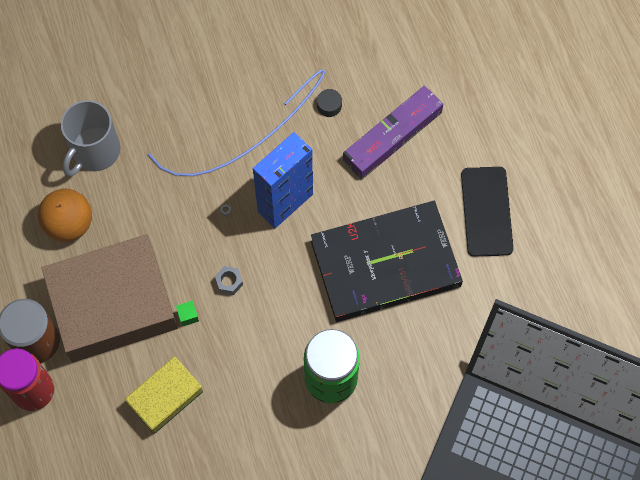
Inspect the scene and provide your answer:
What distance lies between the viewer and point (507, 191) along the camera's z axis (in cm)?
218.2

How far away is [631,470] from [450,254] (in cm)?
42.7

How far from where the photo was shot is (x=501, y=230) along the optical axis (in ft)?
7.083

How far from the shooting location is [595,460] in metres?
2.030

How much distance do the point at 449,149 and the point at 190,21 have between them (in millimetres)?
493

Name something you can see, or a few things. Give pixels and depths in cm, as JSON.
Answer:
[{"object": "cap", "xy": [329, 103], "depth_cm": 221.9}, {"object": "jar", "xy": [25, 380], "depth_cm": 194.5}]

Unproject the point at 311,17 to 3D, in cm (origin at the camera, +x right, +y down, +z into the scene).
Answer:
(-1.4, -37.9, 229.9)

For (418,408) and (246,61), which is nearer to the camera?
(418,408)

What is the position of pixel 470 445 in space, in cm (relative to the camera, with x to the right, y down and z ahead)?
(22.7, 31.0, 203.7)

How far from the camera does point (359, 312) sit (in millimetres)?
2102

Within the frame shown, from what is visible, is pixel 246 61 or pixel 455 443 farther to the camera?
pixel 246 61

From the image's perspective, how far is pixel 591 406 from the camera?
2011 mm

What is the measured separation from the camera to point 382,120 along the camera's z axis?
7.196 feet

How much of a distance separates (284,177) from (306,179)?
0.094 metres

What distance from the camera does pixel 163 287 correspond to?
6.788 ft

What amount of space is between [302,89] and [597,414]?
71.7 centimetres

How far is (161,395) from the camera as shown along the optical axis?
6.695 feet
